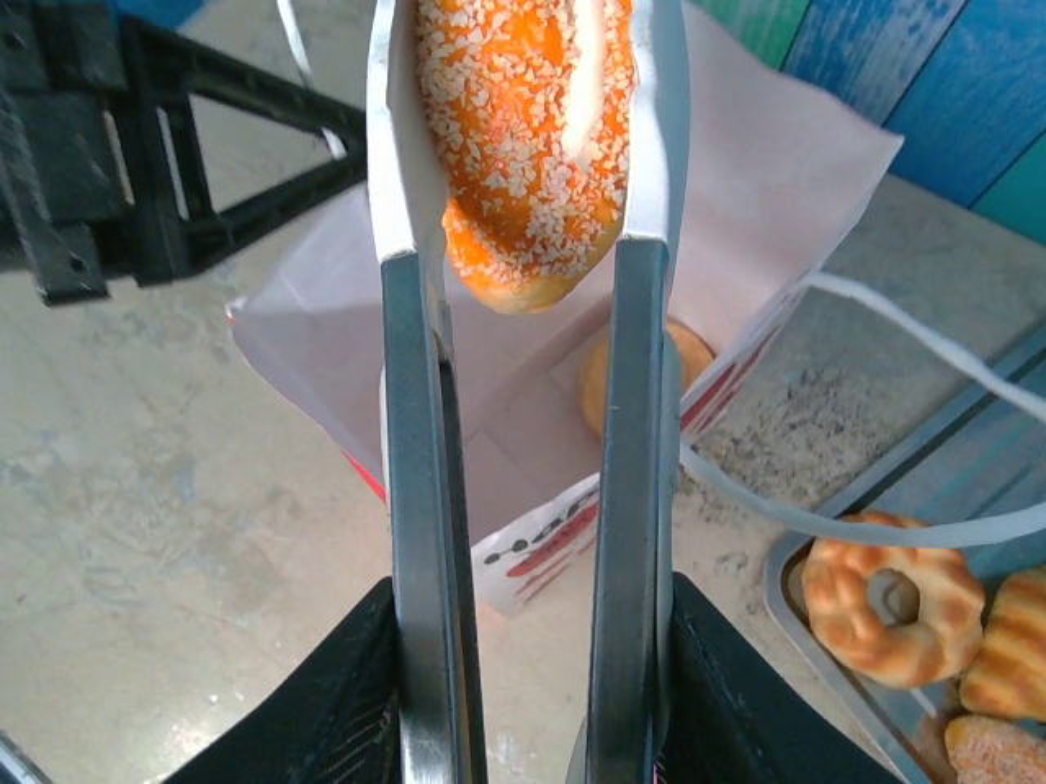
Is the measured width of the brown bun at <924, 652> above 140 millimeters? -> Nope.
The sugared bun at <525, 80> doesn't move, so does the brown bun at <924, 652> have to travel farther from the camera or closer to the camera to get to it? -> Closer.
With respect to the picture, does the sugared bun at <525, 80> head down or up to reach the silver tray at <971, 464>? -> Down.
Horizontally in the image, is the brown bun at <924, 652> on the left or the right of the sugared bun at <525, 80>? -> Right.
